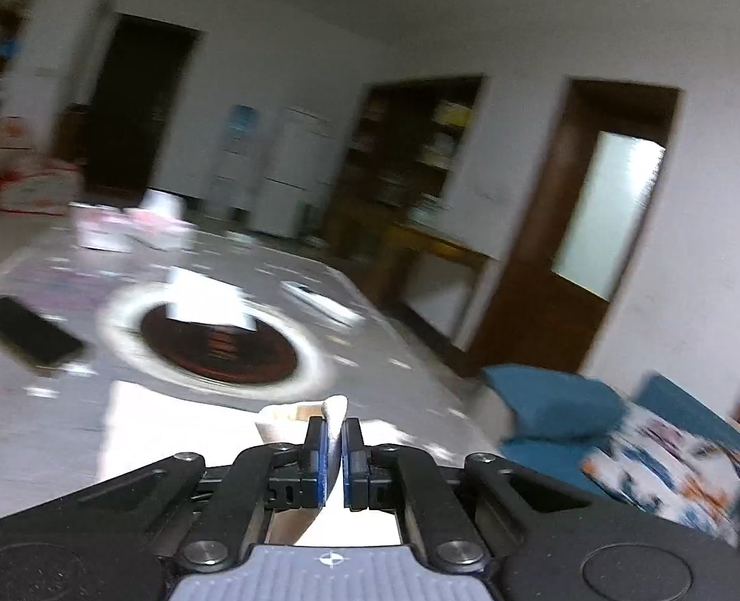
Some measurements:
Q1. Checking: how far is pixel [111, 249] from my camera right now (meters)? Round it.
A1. 0.7

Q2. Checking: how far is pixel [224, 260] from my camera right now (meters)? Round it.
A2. 0.9

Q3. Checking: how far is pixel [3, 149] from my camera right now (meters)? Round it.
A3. 2.7

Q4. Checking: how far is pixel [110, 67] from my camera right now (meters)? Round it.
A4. 3.6

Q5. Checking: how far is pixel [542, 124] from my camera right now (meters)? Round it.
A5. 2.5

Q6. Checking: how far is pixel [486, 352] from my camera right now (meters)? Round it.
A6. 2.7

